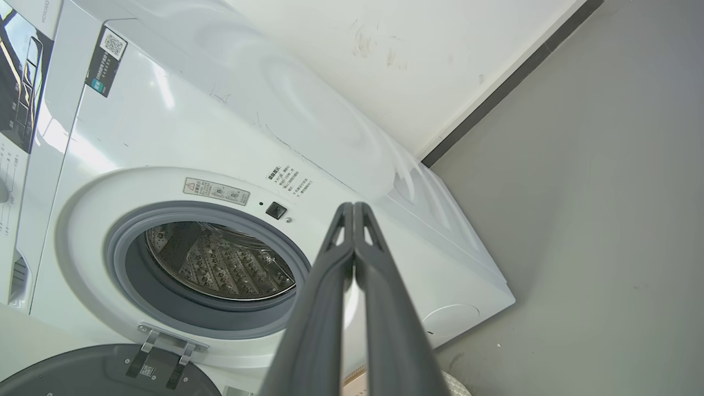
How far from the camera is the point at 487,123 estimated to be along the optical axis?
91.9 cm

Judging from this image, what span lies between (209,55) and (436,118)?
77.8 centimetres

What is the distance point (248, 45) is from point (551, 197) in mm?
703

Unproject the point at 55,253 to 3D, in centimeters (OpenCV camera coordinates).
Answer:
(-46.2, 9.3, 40.1)

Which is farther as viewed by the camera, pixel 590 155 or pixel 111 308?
pixel 590 155

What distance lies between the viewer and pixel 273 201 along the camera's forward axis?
1.246ft

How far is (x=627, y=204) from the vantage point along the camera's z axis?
0.470m

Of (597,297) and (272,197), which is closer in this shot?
(272,197)

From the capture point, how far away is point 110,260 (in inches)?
16.94

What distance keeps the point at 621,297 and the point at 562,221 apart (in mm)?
175

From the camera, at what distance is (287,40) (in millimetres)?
818

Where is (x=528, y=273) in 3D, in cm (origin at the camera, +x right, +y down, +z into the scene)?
(36.1, 16.3, 55.0)

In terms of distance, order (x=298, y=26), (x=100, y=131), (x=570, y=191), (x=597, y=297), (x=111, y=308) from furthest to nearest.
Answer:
(x=298, y=26) > (x=570, y=191) > (x=111, y=308) > (x=597, y=297) > (x=100, y=131)

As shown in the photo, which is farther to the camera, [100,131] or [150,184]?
[150,184]

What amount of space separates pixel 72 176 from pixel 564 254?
797mm

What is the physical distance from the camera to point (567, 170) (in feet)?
1.967

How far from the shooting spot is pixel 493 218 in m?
0.696

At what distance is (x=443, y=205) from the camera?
0.669m

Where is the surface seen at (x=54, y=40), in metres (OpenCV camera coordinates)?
(-0.295, -0.152, 0.250)

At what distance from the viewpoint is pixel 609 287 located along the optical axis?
16.88 inches

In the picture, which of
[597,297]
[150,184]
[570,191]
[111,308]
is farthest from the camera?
[570,191]

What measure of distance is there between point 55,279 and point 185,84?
0.446 meters

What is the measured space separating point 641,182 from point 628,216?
7.2 cm
